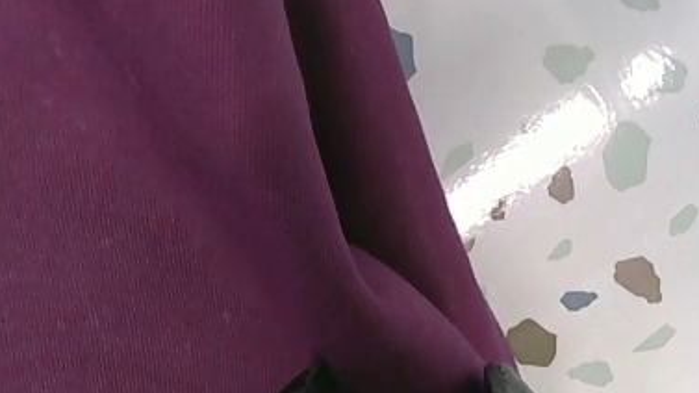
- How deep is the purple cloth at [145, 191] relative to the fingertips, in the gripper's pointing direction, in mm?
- 33 millimetres
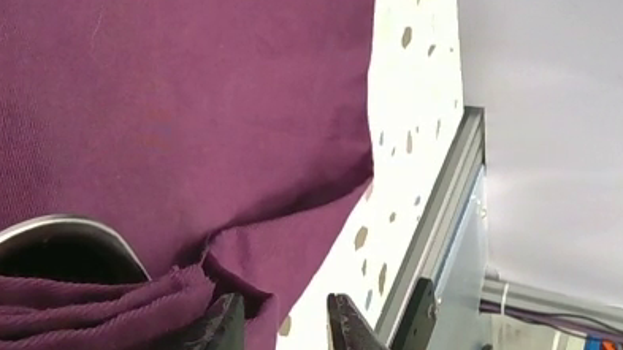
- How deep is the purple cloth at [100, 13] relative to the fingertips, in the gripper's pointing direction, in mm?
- 74 millimetres
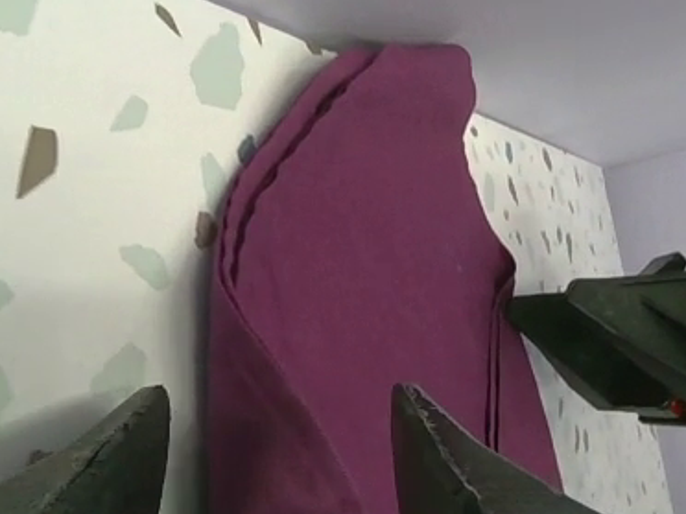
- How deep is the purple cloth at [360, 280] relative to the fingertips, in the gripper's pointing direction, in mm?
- 86 millimetres
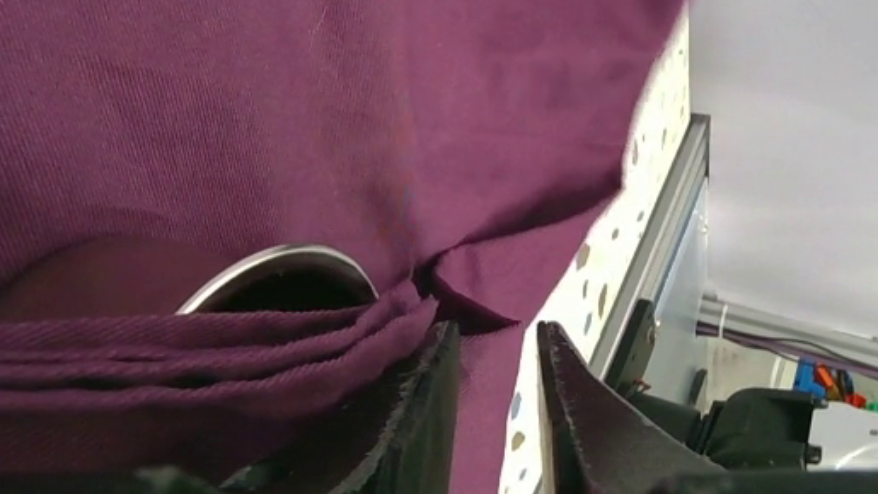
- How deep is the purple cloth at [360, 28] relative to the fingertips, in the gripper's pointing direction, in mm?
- 72 millimetres
